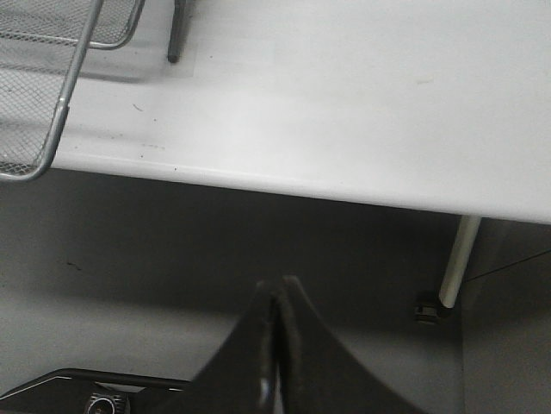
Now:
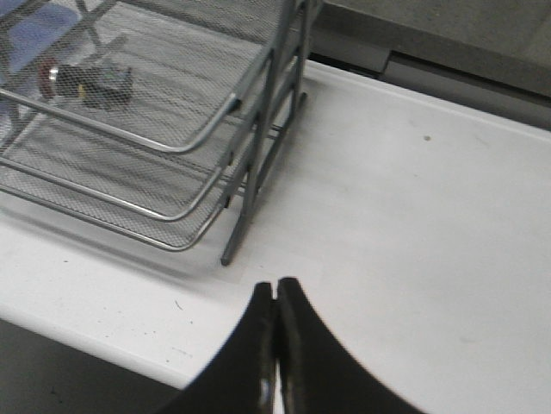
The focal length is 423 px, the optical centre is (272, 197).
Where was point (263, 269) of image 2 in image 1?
[213, 59]
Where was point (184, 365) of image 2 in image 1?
[159, 156]
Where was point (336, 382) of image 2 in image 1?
on the gripper
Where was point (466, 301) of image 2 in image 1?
[417, 46]
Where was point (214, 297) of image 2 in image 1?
[171, 94]
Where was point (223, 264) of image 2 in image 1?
[171, 62]
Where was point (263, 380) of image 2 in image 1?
on the gripper
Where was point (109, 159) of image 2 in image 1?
out of view
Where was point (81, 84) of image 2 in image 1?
out of view
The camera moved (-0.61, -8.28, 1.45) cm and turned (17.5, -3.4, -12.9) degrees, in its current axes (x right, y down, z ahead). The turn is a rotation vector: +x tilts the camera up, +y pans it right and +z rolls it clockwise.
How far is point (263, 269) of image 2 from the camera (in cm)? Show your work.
In image 1: (213, 59)
Lens distortion: small
Corrected for the turn = (213, 59) rotated by (-17.5, 3.4, 12.9) degrees = (257, 186)
Parallax in y = 186 - 269 = -83 px
Pixels from centre = 186 - 197 = -11 px
Depth = (focal length * move down - pixels from centre * move ahead) / parallax = (423 * (-8.28) - (-11) * 1.45) / (-83) = (-3502.44 - (-15.95)) / (-83) = -3486.49 / (-83) = 42.0 cm
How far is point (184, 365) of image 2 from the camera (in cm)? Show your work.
In image 1: (159, 156)
Lens distortion: small
Corrected for the turn = (159, 156) rotated by (-17.5, 3.4, 12.9) degrees = (182, 264)
Parallax in y = 264 - 365 = -101 px
Pixels from centre = 264 - 197 = 67 px
Depth = (focal length * move down - pixels from centre * move ahead) / parallax = (423 * (-8.28) - 67 * 1.45) / (-101) = (-3502.44 - 97.15) / (-101) = -3599.59 / (-101) = 35.6 cm
